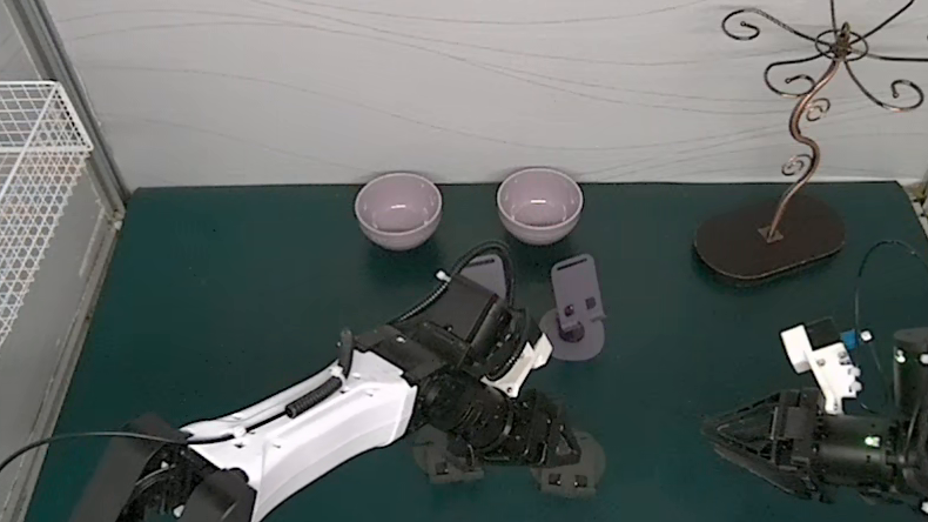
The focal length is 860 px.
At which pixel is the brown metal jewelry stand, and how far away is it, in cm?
(768, 240), 117.2 cm
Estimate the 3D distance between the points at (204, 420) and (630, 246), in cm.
78.3
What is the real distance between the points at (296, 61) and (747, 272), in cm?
64.8
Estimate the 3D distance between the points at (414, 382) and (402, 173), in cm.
59.6
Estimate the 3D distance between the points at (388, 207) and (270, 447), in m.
0.678
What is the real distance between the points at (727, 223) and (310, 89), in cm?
59.4
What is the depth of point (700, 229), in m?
1.175
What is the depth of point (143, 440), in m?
0.490
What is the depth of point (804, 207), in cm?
113.1
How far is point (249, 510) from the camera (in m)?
0.486
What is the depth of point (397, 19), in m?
1.071
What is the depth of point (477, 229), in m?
1.157
